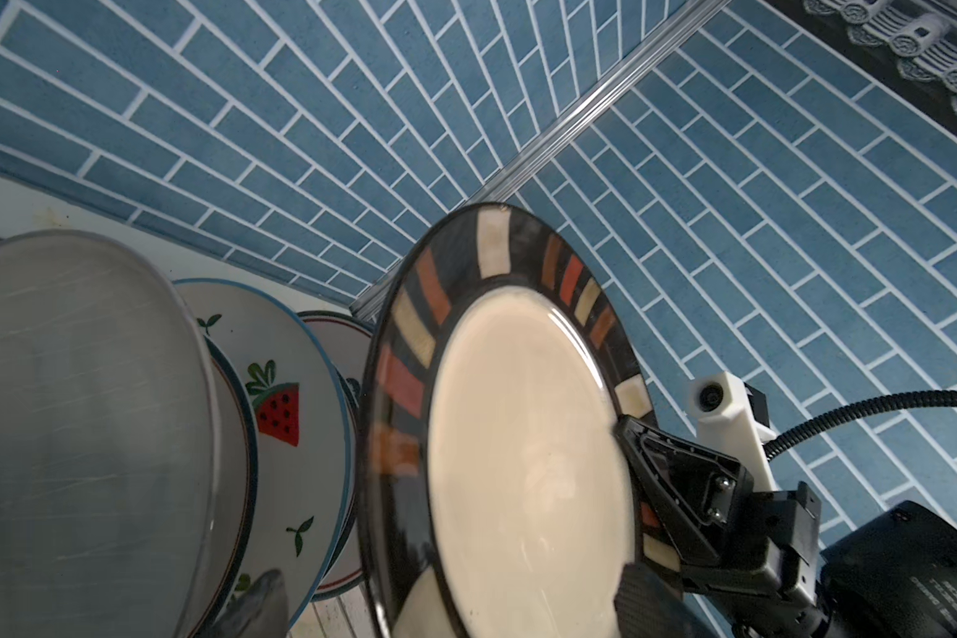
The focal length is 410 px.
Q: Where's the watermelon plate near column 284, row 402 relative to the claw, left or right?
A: Left.
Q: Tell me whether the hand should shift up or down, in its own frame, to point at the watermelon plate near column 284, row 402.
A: Down.
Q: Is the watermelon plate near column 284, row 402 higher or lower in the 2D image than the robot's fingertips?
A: Higher.
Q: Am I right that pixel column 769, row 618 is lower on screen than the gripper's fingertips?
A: Yes.
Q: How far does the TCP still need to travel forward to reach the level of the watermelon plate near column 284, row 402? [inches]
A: 5.4 in.
